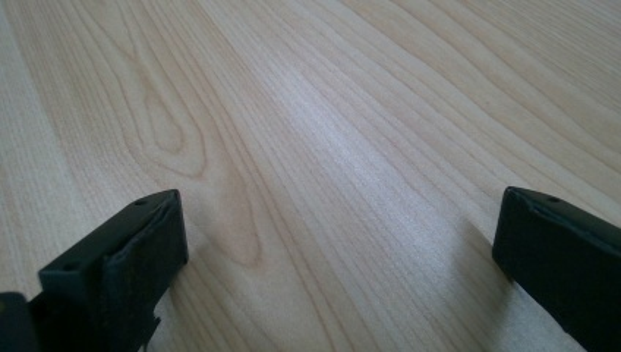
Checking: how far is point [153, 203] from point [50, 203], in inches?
2 inches
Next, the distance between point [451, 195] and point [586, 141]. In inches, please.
2 inches
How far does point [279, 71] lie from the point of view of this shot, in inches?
5 inches
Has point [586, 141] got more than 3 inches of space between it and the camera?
Yes
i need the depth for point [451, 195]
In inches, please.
4 inches
